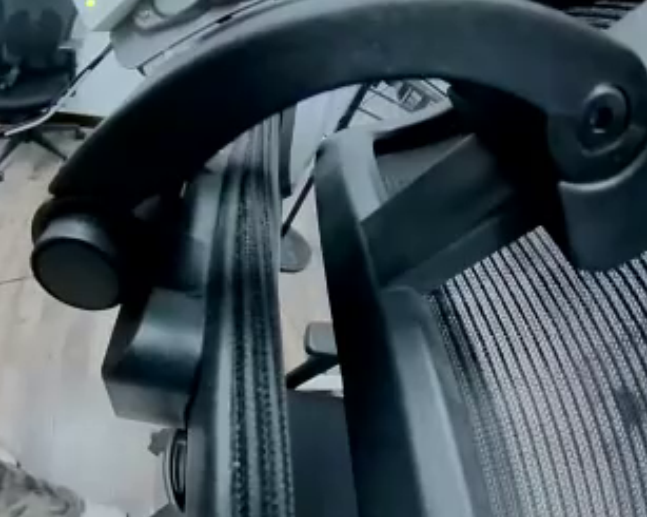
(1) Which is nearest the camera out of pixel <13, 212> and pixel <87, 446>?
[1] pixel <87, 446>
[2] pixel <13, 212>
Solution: 1
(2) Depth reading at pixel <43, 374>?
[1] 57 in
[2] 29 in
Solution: 2
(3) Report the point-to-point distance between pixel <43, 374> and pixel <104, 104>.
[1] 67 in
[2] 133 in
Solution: 1
